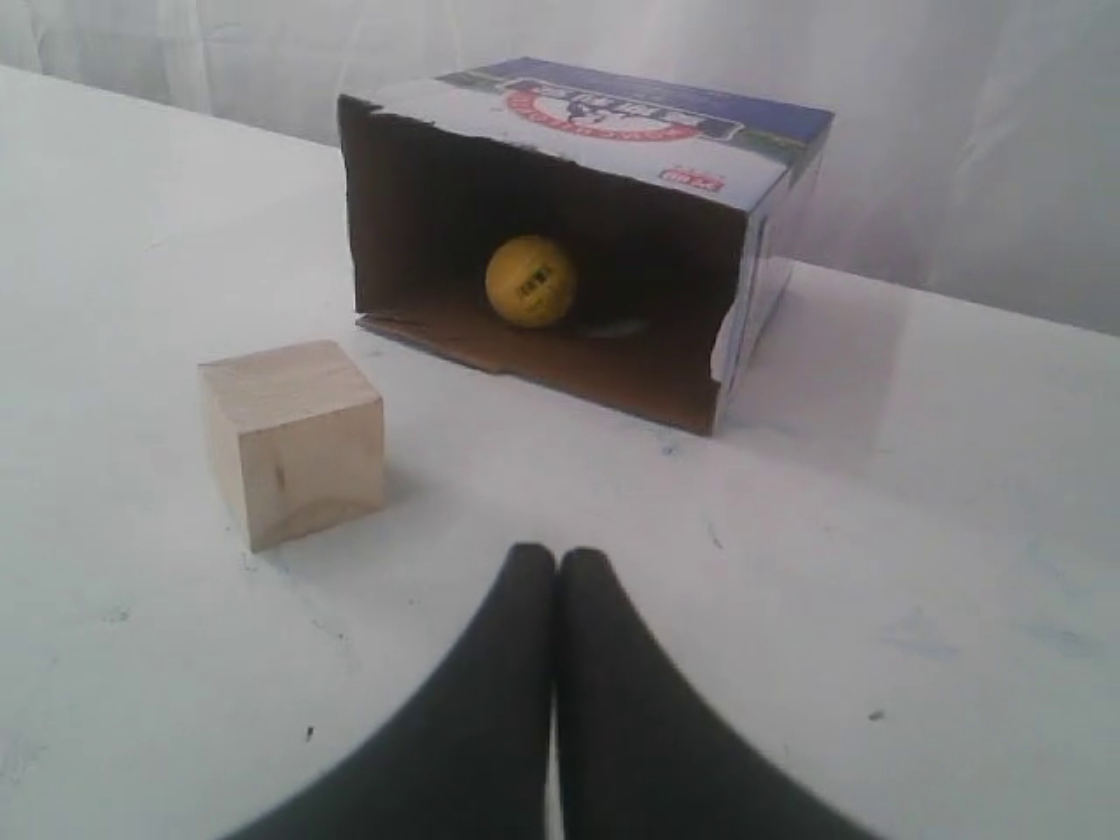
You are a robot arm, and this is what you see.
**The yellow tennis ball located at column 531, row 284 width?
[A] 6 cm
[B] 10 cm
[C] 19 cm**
[A]

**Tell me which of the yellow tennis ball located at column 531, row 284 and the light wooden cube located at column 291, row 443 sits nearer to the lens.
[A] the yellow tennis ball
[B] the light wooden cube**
[B]

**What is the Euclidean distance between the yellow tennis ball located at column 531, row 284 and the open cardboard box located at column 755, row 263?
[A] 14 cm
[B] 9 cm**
[A]

